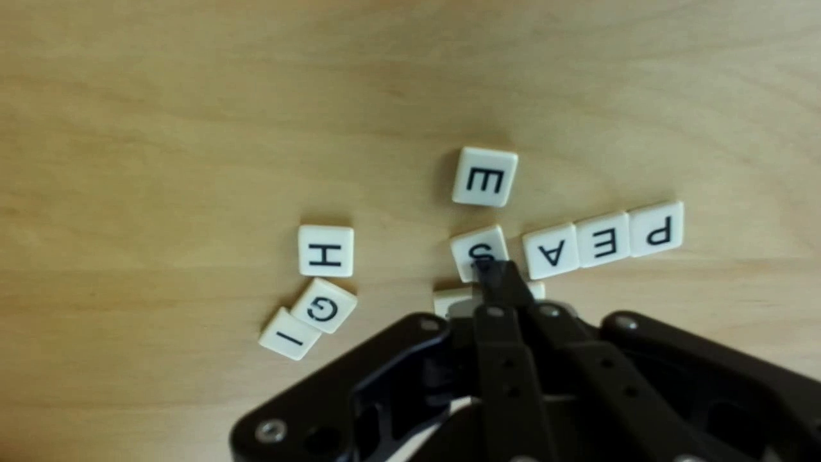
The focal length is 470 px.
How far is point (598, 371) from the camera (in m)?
0.095
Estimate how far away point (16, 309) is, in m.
0.172
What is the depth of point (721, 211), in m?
0.172
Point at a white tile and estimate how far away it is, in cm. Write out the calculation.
Position in the image: (485, 171)
Opposite edges: (456, 173), (512, 181)
Apparent span = √((512 − 456)² + (181 − 173)²) = 57 px
Actual span ≈ 1.9 cm
Distance from the camera = focal length × actual span ÷ apparent span = 470 × 1.9 ÷ 57 = 15.7 cm
